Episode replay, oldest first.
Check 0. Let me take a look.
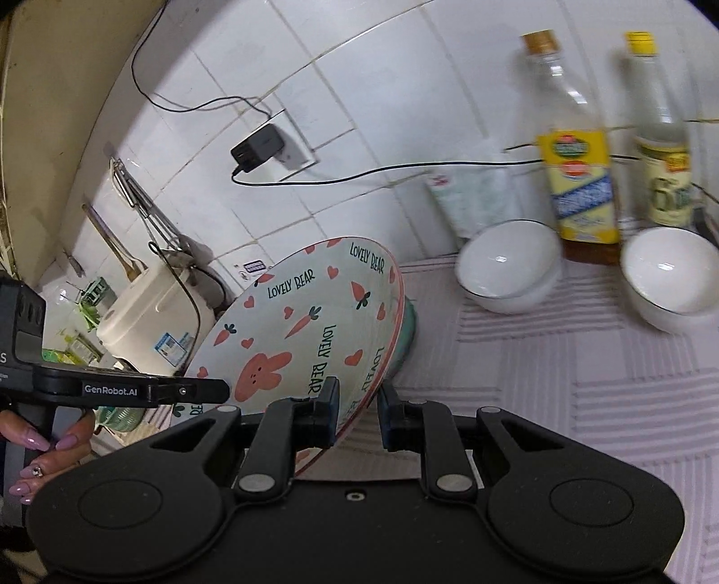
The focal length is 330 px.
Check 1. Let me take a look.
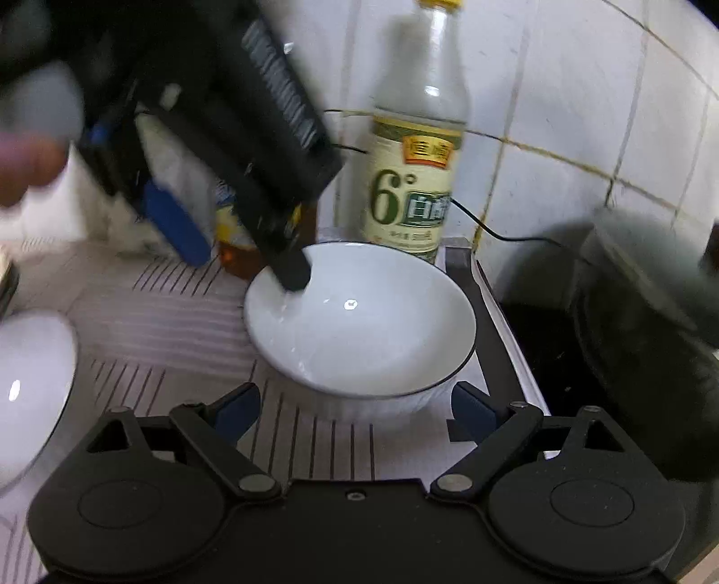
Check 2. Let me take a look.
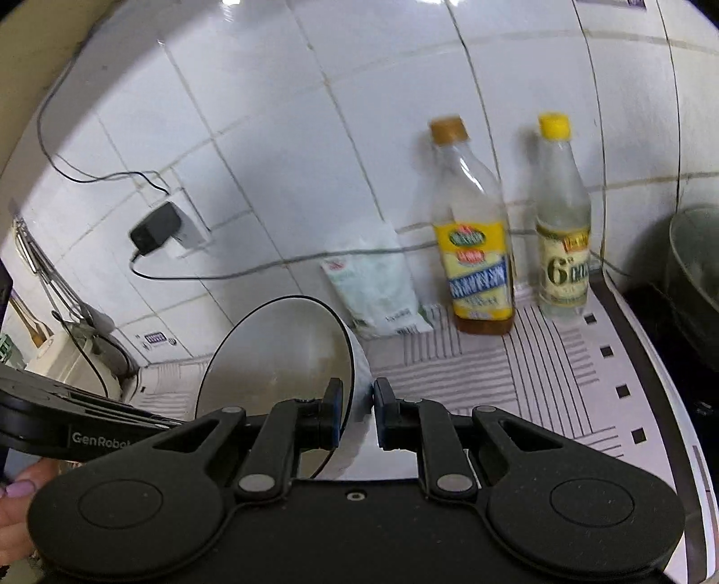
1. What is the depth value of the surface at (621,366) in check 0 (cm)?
21.4
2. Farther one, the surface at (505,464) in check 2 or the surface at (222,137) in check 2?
surface at (222,137) in check 2
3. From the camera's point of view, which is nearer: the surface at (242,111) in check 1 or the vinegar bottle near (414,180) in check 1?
surface at (242,111) in check 1
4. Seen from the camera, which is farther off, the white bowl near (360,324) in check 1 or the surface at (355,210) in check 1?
surface at (355,210) in check 1
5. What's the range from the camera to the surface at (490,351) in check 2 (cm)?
37.4
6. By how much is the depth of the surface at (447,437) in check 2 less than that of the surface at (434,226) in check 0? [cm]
38.0
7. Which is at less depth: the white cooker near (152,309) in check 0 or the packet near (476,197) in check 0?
packet
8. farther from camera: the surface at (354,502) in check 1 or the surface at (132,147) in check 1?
surface at (132,147) in check 1
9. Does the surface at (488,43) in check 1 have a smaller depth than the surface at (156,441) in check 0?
no
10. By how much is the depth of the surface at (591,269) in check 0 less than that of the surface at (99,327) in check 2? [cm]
27.2
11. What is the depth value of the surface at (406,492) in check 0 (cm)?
5.5
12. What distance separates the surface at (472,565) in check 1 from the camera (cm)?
3.6
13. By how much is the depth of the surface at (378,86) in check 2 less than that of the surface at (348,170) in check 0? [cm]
13.9
